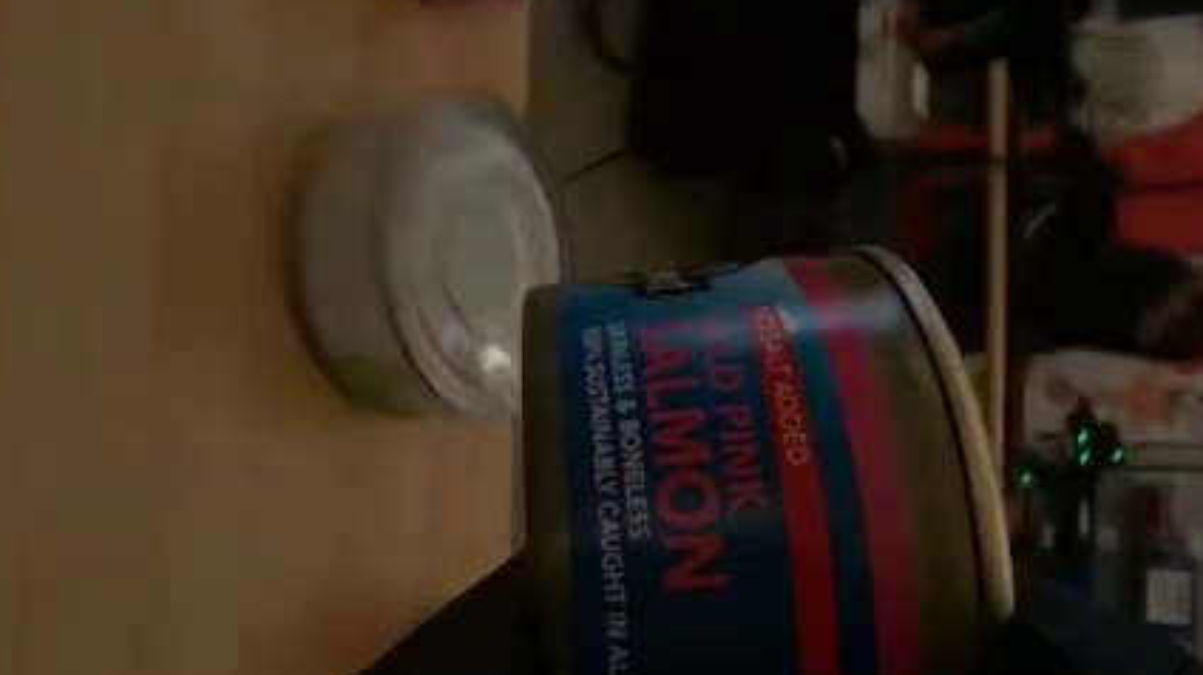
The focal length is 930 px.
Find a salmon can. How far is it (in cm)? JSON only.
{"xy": [733, 551], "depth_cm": 8.4}
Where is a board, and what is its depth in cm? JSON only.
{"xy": [83, 324], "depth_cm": 18.0}
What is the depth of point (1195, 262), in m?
2.910
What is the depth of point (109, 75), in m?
0.182
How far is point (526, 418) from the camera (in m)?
0.092
